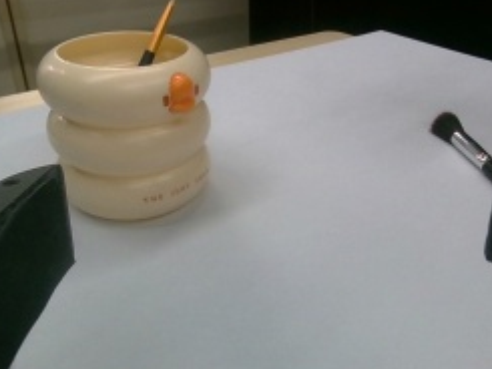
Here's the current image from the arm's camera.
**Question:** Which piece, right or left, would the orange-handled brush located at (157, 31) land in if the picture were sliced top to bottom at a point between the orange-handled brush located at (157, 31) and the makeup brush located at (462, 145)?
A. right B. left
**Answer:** B

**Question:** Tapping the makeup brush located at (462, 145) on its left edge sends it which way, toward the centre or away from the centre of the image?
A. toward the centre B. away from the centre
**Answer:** B

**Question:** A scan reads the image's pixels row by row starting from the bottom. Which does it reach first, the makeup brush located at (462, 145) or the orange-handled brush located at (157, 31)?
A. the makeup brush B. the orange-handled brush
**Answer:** A

